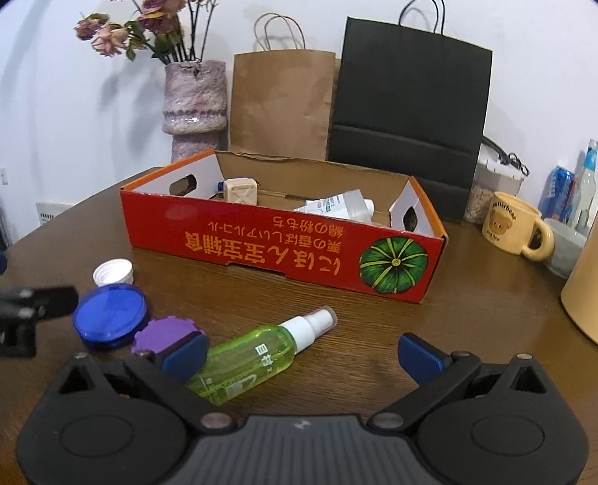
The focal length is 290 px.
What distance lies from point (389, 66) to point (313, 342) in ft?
1.407

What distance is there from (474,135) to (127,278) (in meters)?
0.523

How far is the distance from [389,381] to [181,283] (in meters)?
0.198

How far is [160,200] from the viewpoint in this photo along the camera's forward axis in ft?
0.862

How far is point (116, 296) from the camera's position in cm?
20.6

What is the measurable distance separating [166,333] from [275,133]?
1.438 feet

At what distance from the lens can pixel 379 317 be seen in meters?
0.238

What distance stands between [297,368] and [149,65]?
757 mm

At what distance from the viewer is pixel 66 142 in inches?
27.87

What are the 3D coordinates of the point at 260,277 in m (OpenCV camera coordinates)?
(-0.037, 0.033, 0.276)

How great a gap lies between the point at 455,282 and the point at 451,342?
10.5 centimetres

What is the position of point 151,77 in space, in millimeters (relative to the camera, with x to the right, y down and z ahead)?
(-367, -421, 579)

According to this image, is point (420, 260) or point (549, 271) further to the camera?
point (549, 271)

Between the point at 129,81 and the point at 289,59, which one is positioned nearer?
the point at 289,59

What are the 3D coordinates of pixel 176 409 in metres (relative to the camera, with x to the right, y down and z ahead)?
(-0.029, 0.038, 0.056)

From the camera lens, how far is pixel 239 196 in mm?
403

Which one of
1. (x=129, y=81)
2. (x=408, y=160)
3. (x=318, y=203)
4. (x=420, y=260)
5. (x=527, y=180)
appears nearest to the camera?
(x=420, y=260)

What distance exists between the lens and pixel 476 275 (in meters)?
0.315

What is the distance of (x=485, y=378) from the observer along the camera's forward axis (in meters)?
0.072

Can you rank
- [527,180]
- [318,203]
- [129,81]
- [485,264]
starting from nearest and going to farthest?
[318,203] → [485,264] → [527,180] → [129,81]

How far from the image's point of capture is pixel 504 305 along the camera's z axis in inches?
10.33

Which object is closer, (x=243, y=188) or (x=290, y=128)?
(x=243, y=188)

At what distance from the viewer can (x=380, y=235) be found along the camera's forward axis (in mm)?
232
